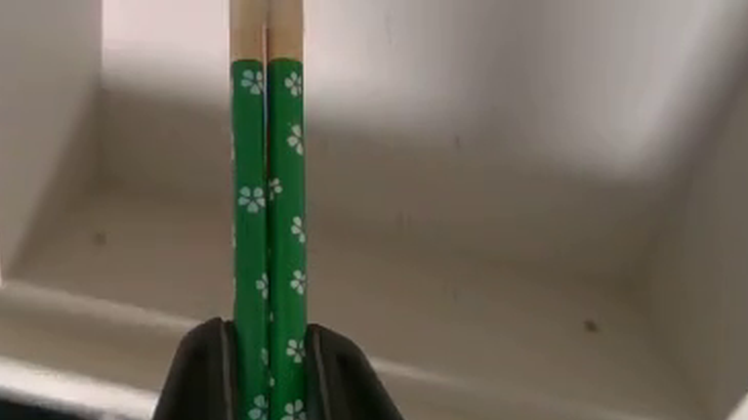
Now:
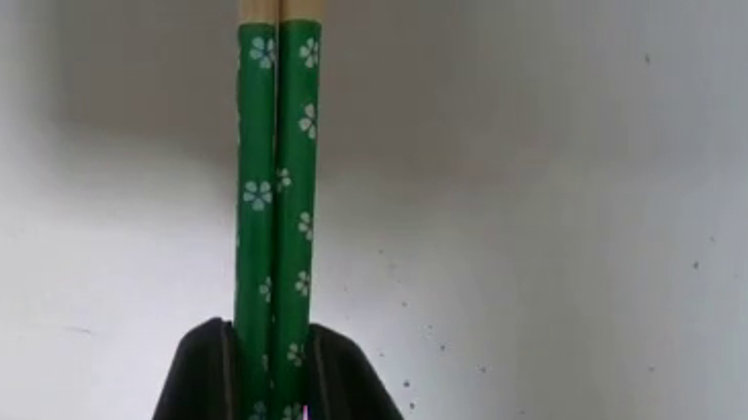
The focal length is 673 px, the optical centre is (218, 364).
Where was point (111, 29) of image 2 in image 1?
out of view
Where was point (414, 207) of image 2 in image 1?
out of view
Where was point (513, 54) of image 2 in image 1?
out of view
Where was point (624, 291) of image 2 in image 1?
out of view
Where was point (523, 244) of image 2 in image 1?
out of view
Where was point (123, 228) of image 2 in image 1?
out of view
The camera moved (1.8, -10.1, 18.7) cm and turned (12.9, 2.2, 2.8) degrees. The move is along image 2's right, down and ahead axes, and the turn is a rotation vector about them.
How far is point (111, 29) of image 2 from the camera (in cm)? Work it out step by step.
Match in image 1: out of view, so can't triangulate
Estimated depth: about 14.5 cm
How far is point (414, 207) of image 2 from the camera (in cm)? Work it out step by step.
Match in image 1: out of view, so can't triangulate
Estimated depth: about 15.2 cm
